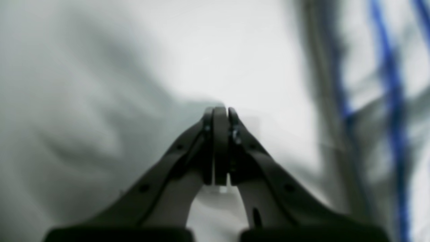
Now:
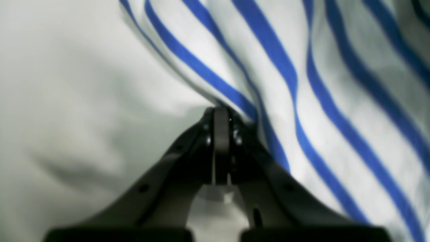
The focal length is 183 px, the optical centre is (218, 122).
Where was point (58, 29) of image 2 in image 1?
out of view
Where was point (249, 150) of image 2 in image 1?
on the gripper
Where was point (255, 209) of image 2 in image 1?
on the gripper
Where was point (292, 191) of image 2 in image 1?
on the gripper
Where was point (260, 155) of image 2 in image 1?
on the gripper
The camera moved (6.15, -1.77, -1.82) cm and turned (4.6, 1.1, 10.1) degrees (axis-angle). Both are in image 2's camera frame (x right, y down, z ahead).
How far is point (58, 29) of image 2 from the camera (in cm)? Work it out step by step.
Match in image 1: out of view, so can't triangulate
Depth ≈ 12.8 cm
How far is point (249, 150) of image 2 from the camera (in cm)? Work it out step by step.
Match in image 1: it moves with the camera, so can't triangulate
Depth ≈ 8.3 cm
